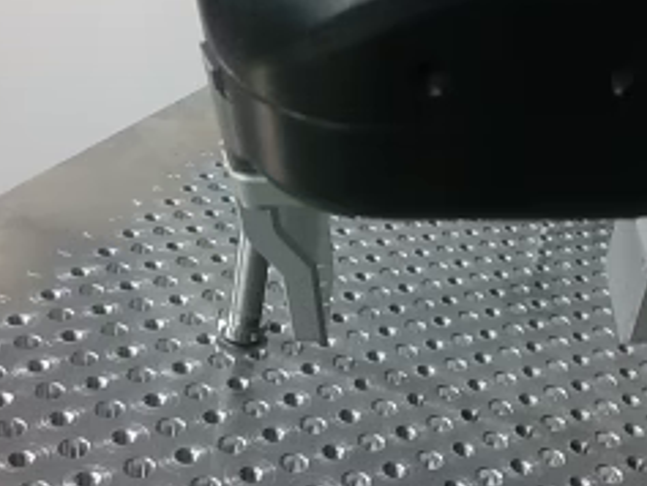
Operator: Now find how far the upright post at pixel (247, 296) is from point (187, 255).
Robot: 0.069 m
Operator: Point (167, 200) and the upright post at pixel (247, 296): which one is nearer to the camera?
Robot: The upright post at pixel (247, 296)
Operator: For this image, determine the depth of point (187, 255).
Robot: 0.363 m
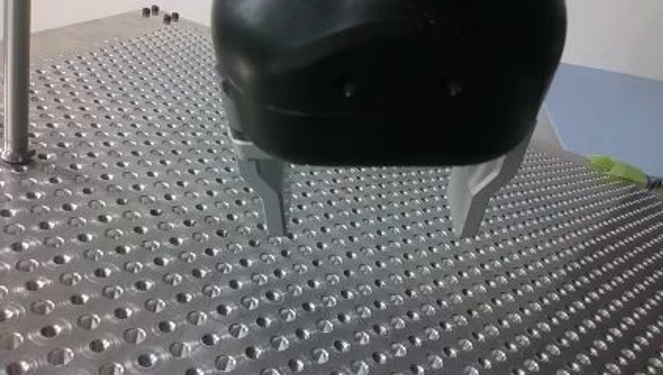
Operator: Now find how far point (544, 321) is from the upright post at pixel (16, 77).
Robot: 0.345 m
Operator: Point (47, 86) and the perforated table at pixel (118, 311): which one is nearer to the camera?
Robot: The perforated table at pixel (118, 311)
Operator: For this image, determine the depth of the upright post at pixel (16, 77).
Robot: 0.256 m
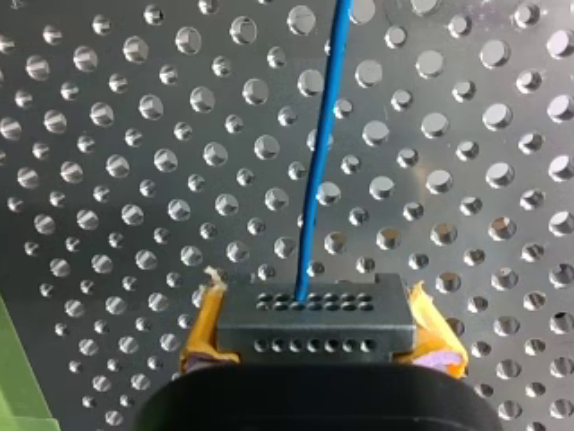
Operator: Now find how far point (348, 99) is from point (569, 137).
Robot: 0.074 m
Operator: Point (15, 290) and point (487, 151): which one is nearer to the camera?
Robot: Point (487, 151)
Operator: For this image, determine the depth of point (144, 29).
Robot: 0.192 m
